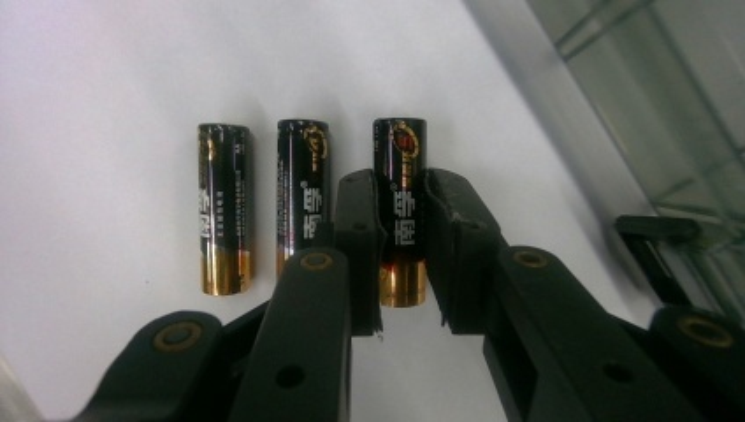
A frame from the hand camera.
I'm curious how wide the black-and-gold battery at <224, 138> is.
Answer:
13 mm
I'm curious how long the black-and-gold battery at <224, 138> is.
Answer:
48 mm
Depth of the black-and-gold battery at <224, 138> from the viewer?
Answer:
104 mm
